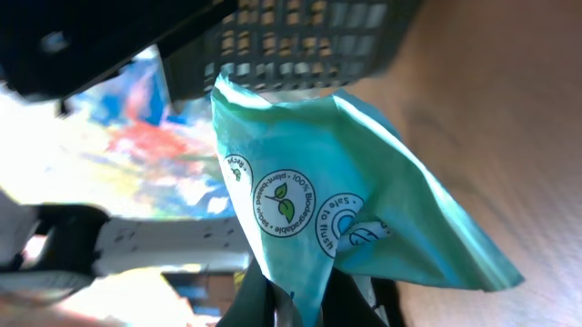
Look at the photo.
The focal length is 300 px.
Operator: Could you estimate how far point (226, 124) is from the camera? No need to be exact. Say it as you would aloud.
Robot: Nine centimetres
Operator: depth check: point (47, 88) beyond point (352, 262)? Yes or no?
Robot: Yes
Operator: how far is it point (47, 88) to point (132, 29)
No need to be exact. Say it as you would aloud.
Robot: Four centimetres
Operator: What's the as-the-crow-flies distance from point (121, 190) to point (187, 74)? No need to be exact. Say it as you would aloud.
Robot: One hundred four centimetres
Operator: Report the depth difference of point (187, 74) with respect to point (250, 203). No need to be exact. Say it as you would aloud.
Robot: Twenty-three centimetres
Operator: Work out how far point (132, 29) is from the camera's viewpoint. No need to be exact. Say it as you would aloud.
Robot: Twelve centimetres
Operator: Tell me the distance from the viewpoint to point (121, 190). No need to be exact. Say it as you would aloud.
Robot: One hundred sixteen centimetres
